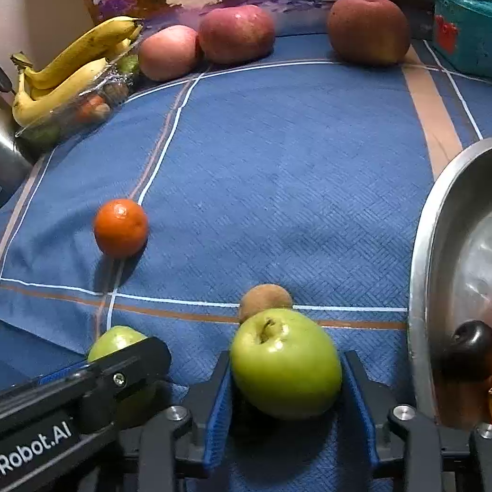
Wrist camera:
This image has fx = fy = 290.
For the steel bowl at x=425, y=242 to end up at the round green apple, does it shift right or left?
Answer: left
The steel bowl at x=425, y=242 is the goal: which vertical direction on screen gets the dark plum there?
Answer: up
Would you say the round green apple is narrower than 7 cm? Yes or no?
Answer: yes
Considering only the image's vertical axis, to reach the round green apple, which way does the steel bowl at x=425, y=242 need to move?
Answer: down
